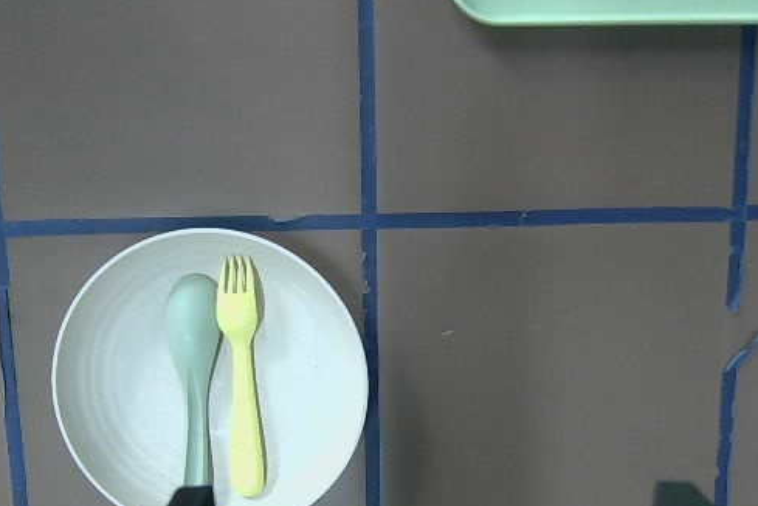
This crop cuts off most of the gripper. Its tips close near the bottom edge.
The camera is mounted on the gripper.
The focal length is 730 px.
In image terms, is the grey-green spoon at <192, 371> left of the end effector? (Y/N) Y.
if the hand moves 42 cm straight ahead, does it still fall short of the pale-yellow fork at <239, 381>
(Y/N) N.
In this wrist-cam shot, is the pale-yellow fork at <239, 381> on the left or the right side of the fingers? left
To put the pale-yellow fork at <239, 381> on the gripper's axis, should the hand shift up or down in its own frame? Down.
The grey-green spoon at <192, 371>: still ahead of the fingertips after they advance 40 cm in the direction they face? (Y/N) N.
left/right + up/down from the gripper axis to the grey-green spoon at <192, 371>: Left: 13.8 cm, down: 5.2 cm.
